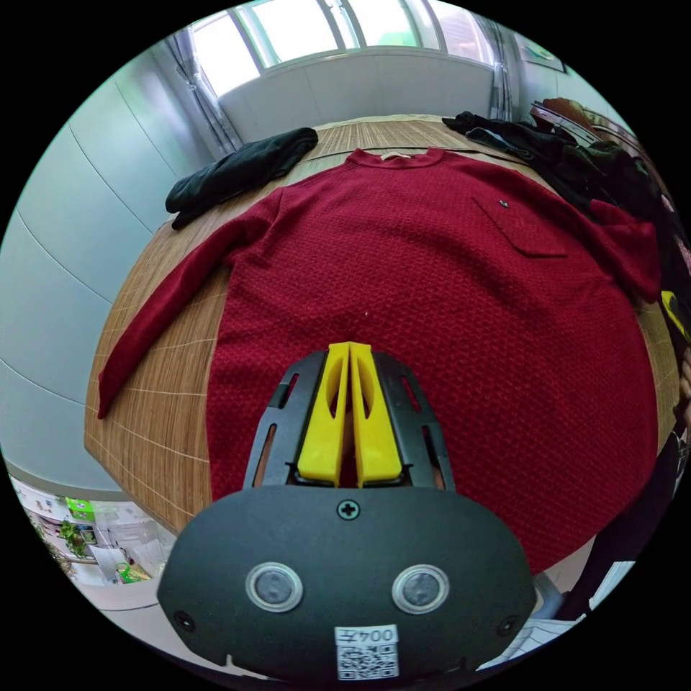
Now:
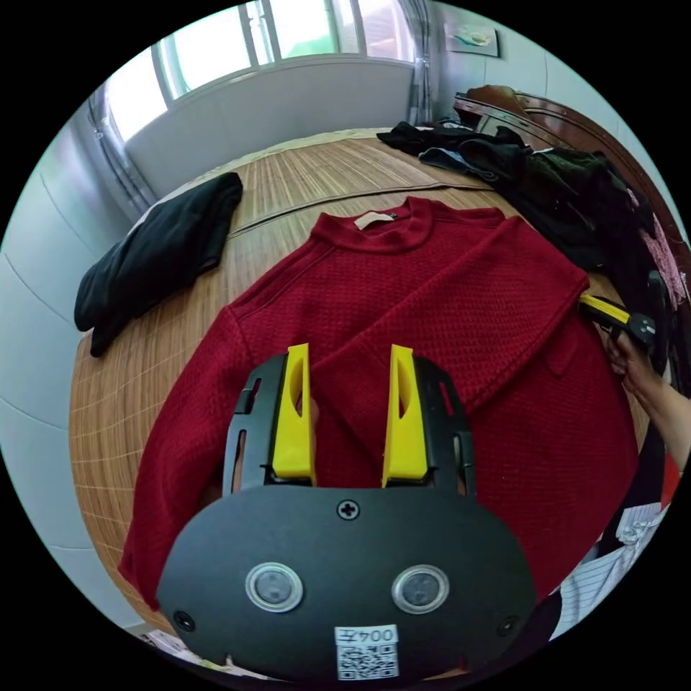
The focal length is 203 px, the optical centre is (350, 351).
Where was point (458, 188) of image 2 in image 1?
[489, 155]
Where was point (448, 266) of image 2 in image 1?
[432, 175]
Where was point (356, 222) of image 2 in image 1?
[381, 156]
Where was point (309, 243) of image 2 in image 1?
[344, 163]
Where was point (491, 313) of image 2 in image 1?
[455, 196]
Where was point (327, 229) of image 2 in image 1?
[357, 156]
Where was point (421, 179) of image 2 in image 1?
[457, 146]
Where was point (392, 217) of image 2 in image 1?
[410, 156]
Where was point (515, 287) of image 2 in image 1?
[492, 194]
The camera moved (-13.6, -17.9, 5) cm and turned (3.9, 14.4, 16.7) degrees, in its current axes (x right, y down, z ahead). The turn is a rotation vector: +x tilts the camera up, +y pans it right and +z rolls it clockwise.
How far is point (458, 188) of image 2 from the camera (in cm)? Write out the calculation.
Same point in image 1: (489, 155)
Lens distortion: too large to triangulate
Estimated depth ≈ 34.1 cm
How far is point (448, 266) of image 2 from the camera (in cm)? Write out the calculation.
Same point in image 1: (432, 175)
Lens distortion: too large to triangulate
Estimated depth ≈ 22.2 cm
